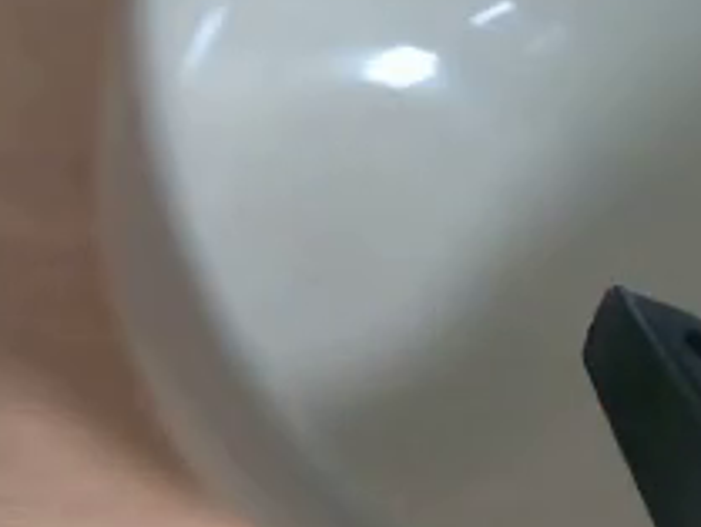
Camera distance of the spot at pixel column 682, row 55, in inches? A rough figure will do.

8

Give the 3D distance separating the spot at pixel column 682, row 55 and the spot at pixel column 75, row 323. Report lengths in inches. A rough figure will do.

5

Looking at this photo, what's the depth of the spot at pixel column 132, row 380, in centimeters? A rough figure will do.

20

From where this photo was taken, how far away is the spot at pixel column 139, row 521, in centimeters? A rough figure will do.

19

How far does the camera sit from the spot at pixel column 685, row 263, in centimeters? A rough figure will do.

21

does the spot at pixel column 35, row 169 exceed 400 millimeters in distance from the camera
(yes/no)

no

